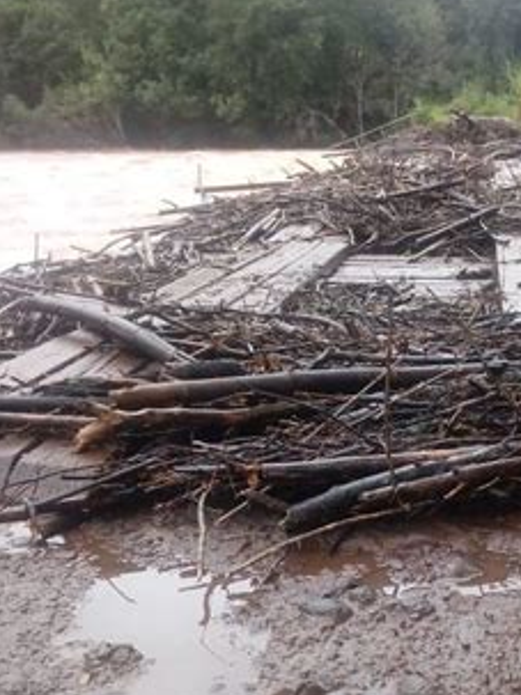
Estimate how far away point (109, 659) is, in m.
2.875
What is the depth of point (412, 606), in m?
3.098
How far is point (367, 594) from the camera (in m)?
3.162
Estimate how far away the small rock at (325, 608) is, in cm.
308.4
